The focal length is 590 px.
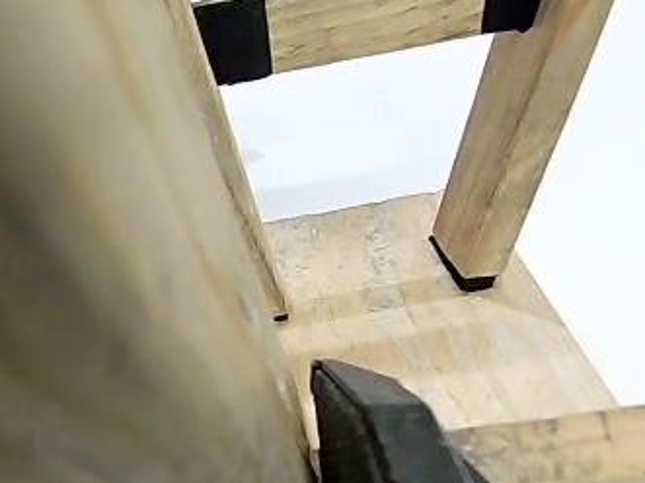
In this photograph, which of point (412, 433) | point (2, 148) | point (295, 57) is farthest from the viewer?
point (295, 57)

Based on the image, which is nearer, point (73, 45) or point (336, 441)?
point (73, 45)

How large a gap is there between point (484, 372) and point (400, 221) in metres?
0.10

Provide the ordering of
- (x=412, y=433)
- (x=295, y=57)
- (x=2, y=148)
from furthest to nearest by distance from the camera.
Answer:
1. (x=295, y=57)
2. (x=412, y=433)
3. (x=2, y=148)

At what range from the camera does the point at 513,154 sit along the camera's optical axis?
23.3cm

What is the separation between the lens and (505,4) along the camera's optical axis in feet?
0.69

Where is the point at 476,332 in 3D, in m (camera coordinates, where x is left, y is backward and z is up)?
(-0.061, -0.248, -0.037)

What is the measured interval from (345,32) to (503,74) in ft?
0.19

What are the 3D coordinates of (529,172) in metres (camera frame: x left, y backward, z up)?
(-0.074, -0.239, 0.024)

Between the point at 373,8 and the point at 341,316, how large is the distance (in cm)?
11.4

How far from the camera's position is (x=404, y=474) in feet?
0.20

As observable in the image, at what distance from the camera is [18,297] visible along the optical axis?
0.04 m

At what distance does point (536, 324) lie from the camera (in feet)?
0.85

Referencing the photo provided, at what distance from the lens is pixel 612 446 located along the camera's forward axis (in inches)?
3.44

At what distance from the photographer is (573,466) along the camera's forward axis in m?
0.09

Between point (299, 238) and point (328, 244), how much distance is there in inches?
0.59

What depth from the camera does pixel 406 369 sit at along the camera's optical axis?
0.755 ft

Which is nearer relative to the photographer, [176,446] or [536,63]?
[176,446]

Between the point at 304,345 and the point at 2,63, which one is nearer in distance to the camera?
the point at 2,63

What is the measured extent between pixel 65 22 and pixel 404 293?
9.12 inches

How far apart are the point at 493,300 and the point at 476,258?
0.02 metres

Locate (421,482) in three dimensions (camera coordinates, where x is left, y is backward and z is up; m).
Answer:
(-0.011, -0.061, -0.025)

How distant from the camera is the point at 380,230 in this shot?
30.2 cm
